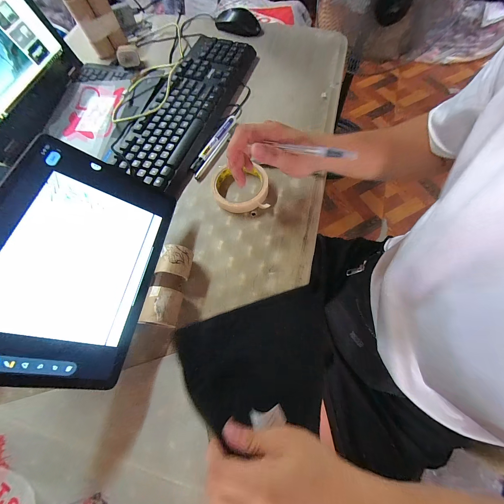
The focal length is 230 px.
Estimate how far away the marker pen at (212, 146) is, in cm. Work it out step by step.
Opposite edges: (235, 116), (193, 172)
True size parallel to the image plane: about 13.1 cm
Size in the image = sqrt((235 - 193)^2 + (172 - 116)^2) = 70 px
Distance = focal length * true size / size in the image = 230 * 13.1 / 70 = 43.0 cm
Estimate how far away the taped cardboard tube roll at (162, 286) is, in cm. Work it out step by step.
Opposite edges: (180, 245), (157, 325)
True size parallel to the image plane: about 10.9 cm
Size in the image = sqrt((180 - 157)^2 + (325 - 245)^2) = 83 px
Distance = focal length * true size / size in the image = 230 * 10.9 / 83 = 30.2 cm
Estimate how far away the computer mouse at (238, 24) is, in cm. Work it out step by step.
Opposite edges: (215, 18), (261, 30)
True size parallel to the image plane: about 12.0 cm
Size in the image = sqrt((261 - 215)^2 + (30 - 18)^2) = 48 px
Distance = focal length * true size / size in the image = 230 * 12.0 / 48 = 57.5 cm
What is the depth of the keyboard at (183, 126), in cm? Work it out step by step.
Opposite edges: (227, 39), (142, 181)
True size parallel to the image plane: about 32.9 cm
Size in the image = sqrt((227 - 142)^2 + (181 - 39)^2) = 165 px
Distance = focal length * true size / size in the image = 230 * 32.9 / 165 = 45.9 cm
